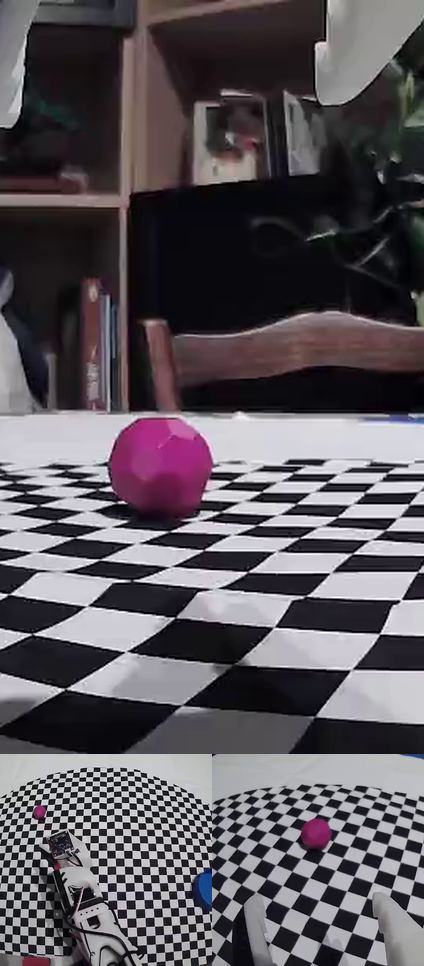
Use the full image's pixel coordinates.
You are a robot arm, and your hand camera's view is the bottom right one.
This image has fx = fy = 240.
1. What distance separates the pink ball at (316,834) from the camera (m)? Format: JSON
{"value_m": 0.249}
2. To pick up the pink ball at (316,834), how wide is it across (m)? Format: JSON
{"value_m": 0.033}
